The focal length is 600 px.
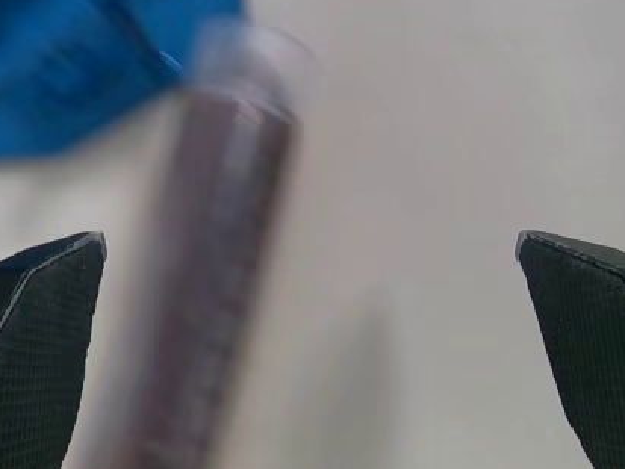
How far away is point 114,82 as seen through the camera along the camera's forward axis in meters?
0.141

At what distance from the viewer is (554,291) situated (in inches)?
3.67

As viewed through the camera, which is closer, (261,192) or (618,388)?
(618,388)

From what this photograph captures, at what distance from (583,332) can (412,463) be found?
0.063m

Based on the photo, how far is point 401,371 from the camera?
13.8 centimetres

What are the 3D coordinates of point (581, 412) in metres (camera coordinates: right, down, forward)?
(0.037, 0.025, 0.087)

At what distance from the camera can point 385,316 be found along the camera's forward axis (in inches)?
5.51

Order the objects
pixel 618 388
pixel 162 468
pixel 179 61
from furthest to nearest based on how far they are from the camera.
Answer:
pixel 179 61
pixel 162 468
pixel 618 388

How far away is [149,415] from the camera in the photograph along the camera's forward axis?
11.7 centimetres

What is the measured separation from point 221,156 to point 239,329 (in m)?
0.036

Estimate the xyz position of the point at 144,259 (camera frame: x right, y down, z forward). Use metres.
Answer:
(-0.035, 0.005, 0.122)

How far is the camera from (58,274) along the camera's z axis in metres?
0.080

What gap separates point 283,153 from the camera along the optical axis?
12.8cm

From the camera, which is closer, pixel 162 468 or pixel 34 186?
pixel 162 468

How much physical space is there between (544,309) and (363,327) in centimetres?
5.1

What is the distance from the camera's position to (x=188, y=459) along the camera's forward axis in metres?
0.119

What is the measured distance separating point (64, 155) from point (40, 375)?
0.088 metres

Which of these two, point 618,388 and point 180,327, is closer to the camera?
point 618,388

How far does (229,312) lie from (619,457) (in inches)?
2.80

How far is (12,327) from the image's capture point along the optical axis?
0.217ft

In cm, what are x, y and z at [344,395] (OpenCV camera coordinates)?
(0.7, 3.6, 13.8)

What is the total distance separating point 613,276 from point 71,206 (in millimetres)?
119

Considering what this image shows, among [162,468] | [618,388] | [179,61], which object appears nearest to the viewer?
[618,388]
